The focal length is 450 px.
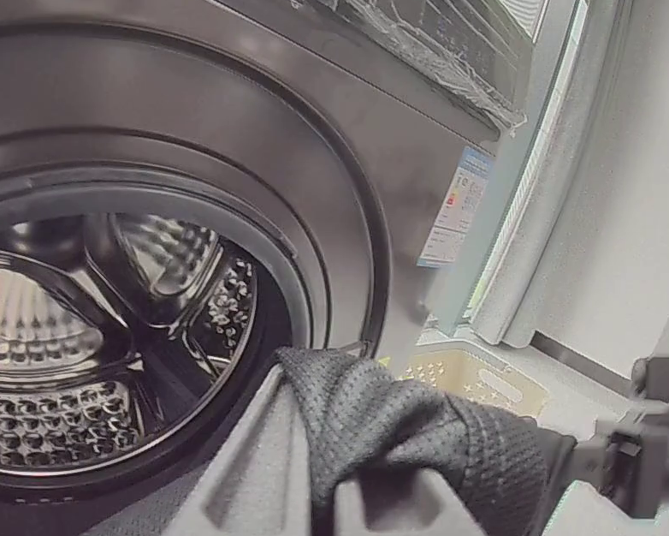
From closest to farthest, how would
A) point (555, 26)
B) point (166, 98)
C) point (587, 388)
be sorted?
point (166, 98)
point (555, 26)
point (587, 388)

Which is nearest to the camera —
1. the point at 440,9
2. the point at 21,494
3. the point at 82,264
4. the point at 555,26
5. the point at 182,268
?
the point at 440,9

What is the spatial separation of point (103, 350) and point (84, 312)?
7.6 cm

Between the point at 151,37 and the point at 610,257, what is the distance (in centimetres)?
249.4

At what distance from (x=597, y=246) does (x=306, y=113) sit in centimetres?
238.8

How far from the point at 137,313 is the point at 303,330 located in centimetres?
35.3

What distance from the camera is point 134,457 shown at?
0.399 meters

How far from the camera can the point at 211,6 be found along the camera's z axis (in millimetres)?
176

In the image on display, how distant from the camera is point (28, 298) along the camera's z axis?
1.582ft

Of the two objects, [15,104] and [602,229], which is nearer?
[15,104]

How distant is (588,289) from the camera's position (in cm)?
223.3

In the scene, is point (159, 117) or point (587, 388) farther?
point (587, 388)

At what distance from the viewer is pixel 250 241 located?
0.265 m

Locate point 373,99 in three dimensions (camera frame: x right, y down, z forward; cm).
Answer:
(2.6, -10.5, 26.8)

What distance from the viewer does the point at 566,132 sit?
194.2 cm

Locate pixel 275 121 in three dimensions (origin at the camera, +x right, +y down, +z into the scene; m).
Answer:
(-0.033, -0.081, 0.238)

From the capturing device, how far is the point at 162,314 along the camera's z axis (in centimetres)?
62.2

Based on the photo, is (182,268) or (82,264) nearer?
(82,264)

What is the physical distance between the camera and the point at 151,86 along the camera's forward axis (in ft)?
0.614

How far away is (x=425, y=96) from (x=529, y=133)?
75.63 inches

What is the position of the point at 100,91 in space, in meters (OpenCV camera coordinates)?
(-0.107, -0.075, 0.174)

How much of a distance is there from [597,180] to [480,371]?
1659 mm

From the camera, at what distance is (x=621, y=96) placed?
6.620ft
